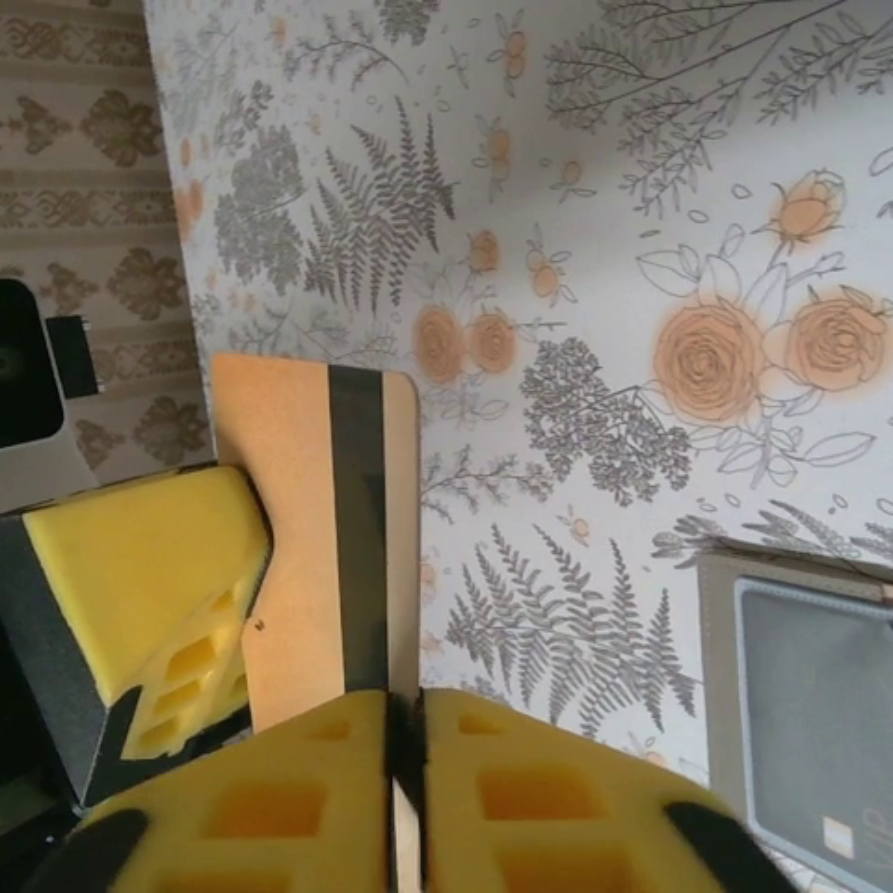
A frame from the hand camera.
In image terms, is the beige credit card at (281,542) left of the end effector? Write 1 for yes and 0 for no. -> 1
In image terms, is the card holder at (856,719) left of the end effector? Write 1 for yes and 0 for no. -> 0
What is the depth gap between the gripper fingertips and the beige credit card at (281,542), along the approach direction only? -> That'd be 2.8 cm.
Vertical offset of the beige credit card at (281,542) w.r.t. gripper axis, gripper frame. -> That's 1.0 cm up, gripper frame.
What's the along-axis gap between the gripper tips and the card holder at (856,719)? -> Around 8.8 cm forward.
